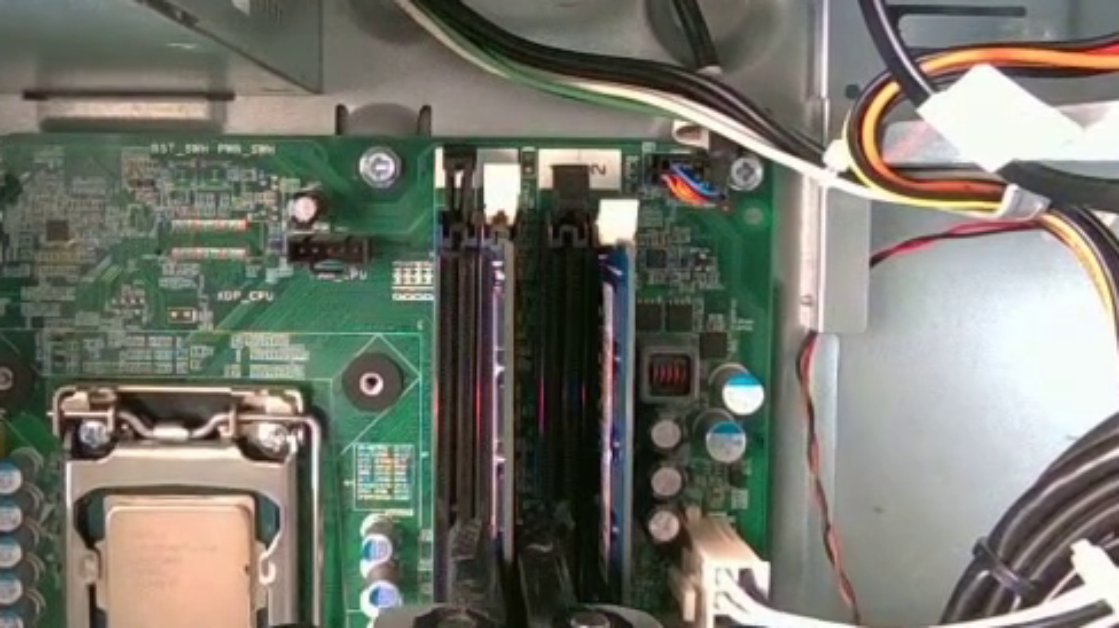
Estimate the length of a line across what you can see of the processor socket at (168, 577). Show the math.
Real span ≈ 3.2 cm
Opposite edges: (97, 577), (255, 577)
Apparent span = 255 - 97 = 158 px
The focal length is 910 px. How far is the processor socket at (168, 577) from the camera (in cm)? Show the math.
Distance = focal length * real span / apparent span = 910 * 3.2 / 158 = 18.4 cm
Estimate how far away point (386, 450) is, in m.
0.183
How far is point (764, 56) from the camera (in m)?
0.190
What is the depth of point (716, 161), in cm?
17.9
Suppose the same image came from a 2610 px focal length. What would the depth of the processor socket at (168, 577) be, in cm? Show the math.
Distance = focal length * real span / apparent span = 2610 * 3.2 / 158 = 52.9 cm
